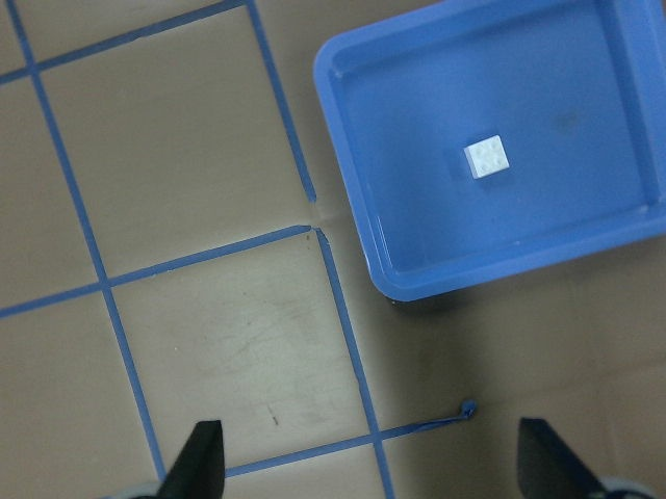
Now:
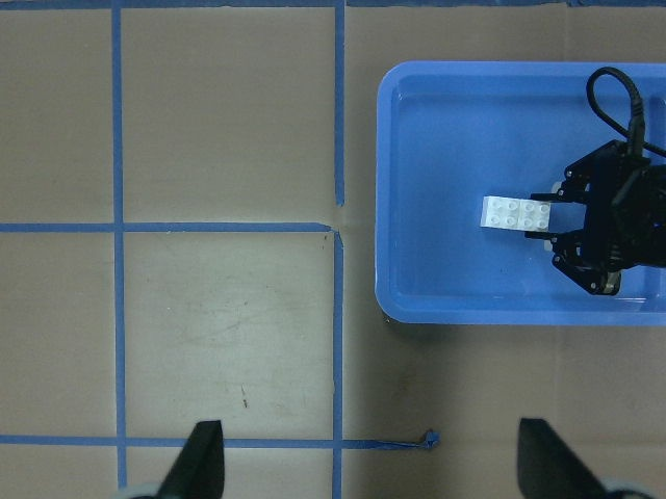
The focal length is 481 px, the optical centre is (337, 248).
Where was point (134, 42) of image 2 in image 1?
[65, 97]
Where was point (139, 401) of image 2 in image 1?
[174, 446]
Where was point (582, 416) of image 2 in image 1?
[616, 345]
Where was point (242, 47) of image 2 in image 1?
[171, 71]
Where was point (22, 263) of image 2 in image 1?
[24, 344]
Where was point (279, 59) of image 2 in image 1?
[210, 73]
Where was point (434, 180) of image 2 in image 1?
[400, 149]
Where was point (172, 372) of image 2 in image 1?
[197, 410]
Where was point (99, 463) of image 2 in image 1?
out of view
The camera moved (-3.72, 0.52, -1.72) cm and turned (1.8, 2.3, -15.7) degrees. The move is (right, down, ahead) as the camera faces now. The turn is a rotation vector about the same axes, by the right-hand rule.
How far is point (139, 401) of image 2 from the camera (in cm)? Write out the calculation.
Same point in image 1: (174, 446)
Lens distortion: small
Without the rotation = (174, 446) rotated by (-1.8, -2.3, 15.7) degrees = (99, 411)
Shift in x = 99 - 139 = -40 px
Pixels from centre = 99 - 337 = -238 px
Depth = (focal length · move right - pixels from centre · move ahead) / shift = (481 · (-3.72) - (-238) · (-1.72)) / (-40) = (-1789.32 - 409.36) / (-40) = -2198.68 / (-40) = 55.0 cm
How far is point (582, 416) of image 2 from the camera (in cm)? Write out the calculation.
Same point in image 1: (616, 345)
Lens distortion: small
Without the rotation = (616, 345) rotated by (-1.8, -2.3, 15.7) degrees = (555, 427)
Shift in x = 555 - 582 = -27 px
Pixels from centre = 555 - 337 = 218 px
Depth = (focal length · move right - pixels from centre · move ahead) / shift = (481 · (-3.72) - 218 · (-1.72)) / (-27) = (-1789.32 - (-374.96)) / (-27) = -1414.36 / (-27) = 52.4 cm
